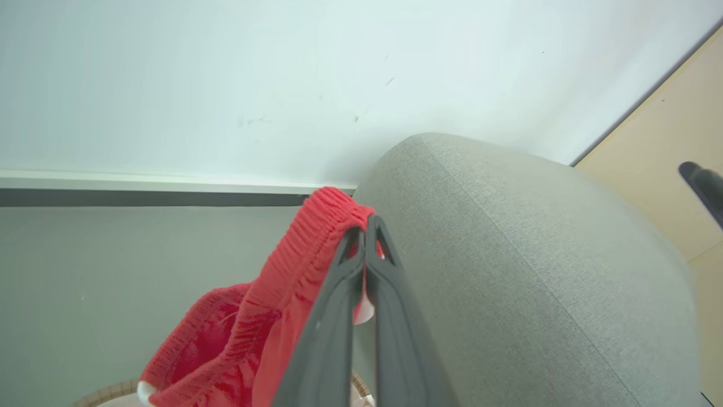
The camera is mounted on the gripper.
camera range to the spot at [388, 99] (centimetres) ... 55.9
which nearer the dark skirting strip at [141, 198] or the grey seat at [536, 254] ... grey seat
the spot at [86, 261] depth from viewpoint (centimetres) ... 38.6
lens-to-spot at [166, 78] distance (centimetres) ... 36.8
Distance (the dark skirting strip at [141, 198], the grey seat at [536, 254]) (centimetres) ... 63.3
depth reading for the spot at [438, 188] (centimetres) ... 41.3
